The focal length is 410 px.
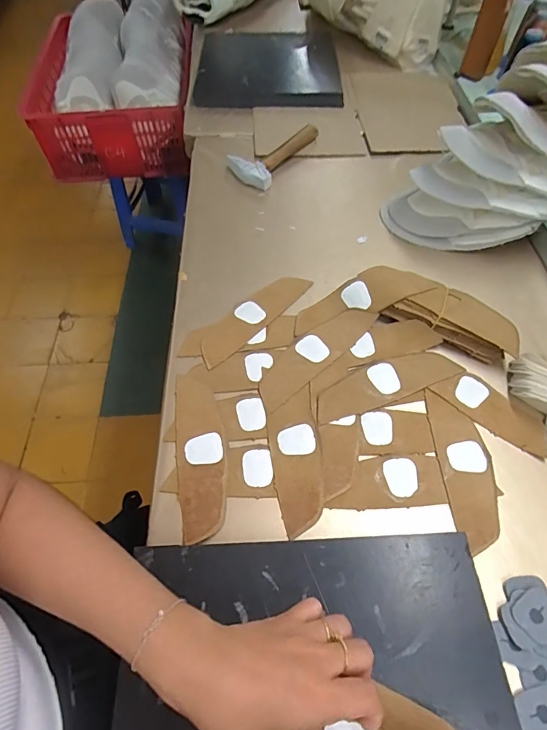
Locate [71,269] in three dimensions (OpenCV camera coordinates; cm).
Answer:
(-74.3, -35.2, 151.3)

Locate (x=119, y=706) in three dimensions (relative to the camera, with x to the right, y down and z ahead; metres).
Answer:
(-0.115, 0.256, 0.310)

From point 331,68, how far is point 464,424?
93.6 cm

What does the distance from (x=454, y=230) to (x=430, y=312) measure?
6.92 inches

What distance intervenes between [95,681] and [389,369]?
41.1 cm

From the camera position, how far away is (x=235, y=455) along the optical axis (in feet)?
1.444

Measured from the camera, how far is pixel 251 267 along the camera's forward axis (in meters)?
0.589

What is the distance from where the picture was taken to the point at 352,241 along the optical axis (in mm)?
623

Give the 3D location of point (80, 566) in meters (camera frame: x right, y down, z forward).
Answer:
(-0.137, 0.143, 0.292)

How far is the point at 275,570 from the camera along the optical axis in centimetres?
36.2

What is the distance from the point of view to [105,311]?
4.622ft

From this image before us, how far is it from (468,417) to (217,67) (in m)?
0.894

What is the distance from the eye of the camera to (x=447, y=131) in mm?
535

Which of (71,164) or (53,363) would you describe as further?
(53,363)

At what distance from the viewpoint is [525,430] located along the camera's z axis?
1.489 feet

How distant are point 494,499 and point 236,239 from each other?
47.0cm

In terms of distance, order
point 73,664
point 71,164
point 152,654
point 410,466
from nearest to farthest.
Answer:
point 152,654, point 73,664, point 410,466, point 71,164

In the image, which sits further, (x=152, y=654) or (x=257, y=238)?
(x=257, y=238)

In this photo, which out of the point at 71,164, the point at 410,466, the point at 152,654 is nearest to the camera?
the point at 152,654

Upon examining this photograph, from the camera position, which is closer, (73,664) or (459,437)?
(73,664)

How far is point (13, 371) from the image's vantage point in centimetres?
133.3

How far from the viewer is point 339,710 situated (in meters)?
0.252

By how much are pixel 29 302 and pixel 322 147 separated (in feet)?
4.044
